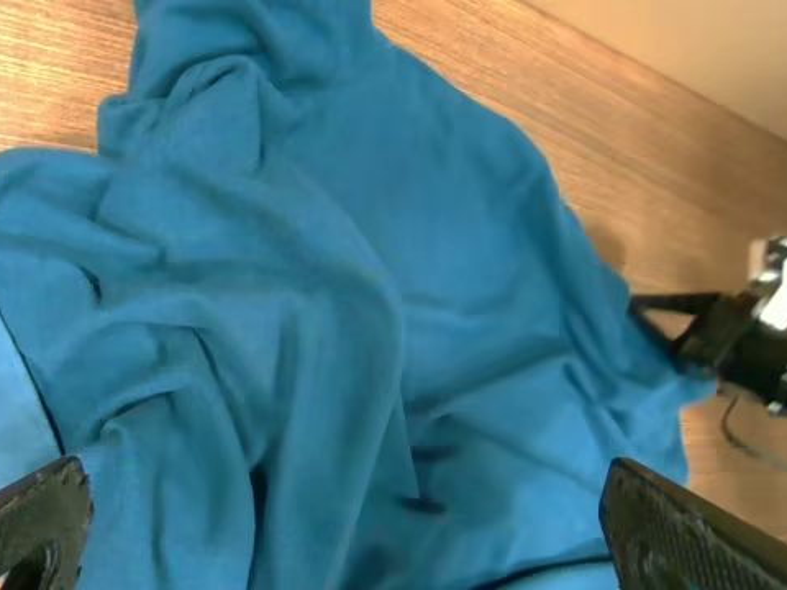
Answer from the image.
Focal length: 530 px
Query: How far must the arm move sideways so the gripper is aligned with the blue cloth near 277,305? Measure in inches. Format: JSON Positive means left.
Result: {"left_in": 1.5}
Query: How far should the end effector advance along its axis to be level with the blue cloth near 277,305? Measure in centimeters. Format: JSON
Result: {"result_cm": 18.8}
